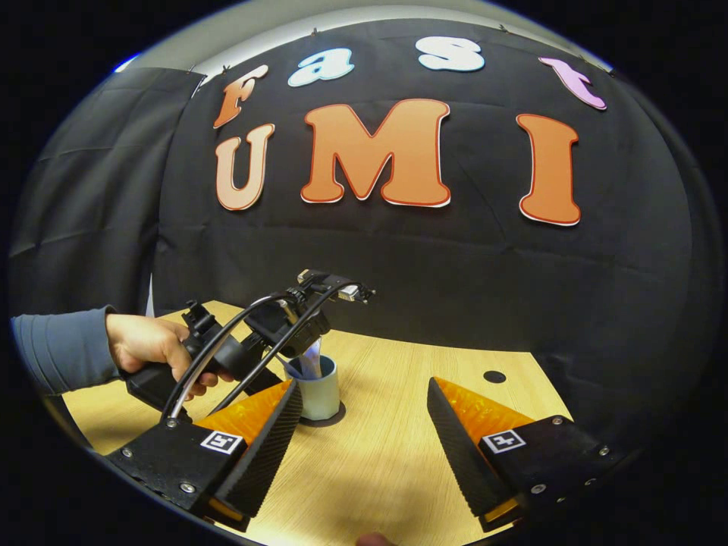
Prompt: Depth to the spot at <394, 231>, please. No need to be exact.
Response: around 21 in

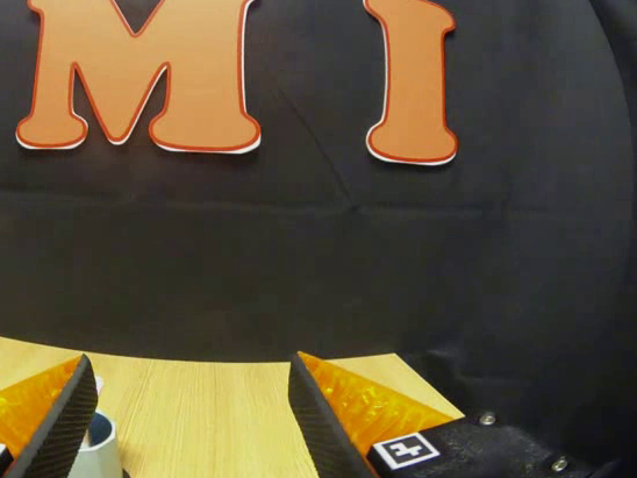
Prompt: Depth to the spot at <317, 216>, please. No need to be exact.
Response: around 20 in

